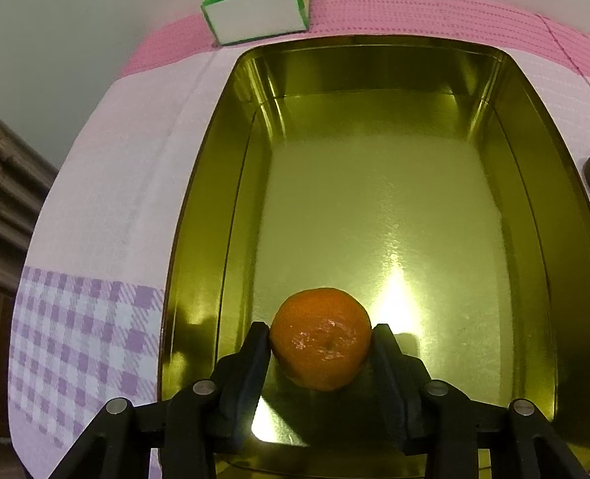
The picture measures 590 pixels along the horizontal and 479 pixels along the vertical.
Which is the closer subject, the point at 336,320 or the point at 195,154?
the point at 336,320

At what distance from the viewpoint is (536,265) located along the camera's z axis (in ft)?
0.401

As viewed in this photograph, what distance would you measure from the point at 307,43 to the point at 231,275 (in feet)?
0.483

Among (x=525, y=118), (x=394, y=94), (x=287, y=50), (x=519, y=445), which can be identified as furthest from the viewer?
(x=394, y=94)

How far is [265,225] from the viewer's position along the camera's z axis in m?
0.163

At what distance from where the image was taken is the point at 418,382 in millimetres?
75

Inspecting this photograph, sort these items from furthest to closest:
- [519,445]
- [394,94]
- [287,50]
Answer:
[394,94]
[287,50]
[519,445]

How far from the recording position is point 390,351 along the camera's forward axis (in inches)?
3.62

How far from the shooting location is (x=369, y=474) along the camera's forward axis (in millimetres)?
103

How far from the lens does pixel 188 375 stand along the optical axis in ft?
0.358

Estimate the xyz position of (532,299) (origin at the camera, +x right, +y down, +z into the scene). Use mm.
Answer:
(121, 30, 117)

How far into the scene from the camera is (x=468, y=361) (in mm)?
114

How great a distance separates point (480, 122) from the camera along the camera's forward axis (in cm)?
16.5

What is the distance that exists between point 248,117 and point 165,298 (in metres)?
0.129

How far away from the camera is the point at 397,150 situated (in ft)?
0.548

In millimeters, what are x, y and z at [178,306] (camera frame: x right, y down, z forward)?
(-46, 26, 110)

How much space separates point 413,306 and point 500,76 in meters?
0.161

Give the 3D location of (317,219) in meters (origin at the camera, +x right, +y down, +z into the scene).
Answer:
(0.012, -0.011, 0.159)

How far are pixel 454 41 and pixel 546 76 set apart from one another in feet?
0.467

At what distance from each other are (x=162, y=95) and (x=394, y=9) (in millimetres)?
263

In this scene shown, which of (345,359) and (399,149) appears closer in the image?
(345,359)

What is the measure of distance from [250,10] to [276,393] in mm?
313

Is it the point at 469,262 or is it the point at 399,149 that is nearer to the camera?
the point at 469,262
